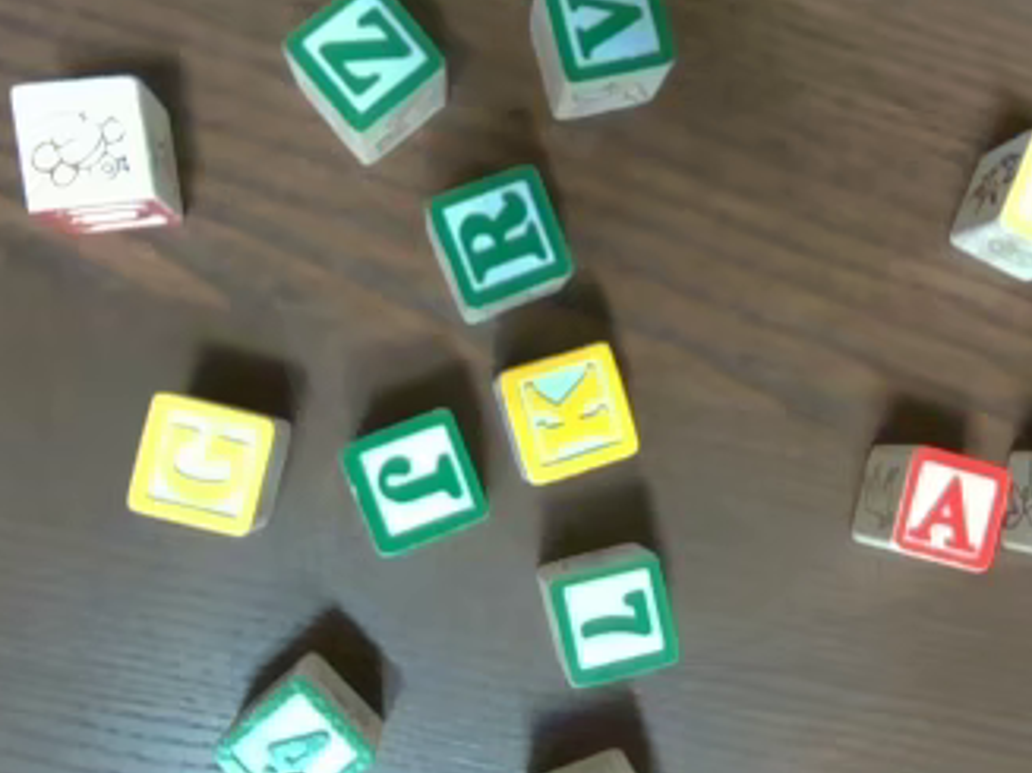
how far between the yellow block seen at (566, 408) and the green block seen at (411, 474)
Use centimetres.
4.2cm
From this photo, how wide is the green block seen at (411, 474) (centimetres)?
3.0cm
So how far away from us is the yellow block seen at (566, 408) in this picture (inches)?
10.3in
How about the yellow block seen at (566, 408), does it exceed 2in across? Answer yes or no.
No
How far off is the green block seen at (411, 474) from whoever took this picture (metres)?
0.258m
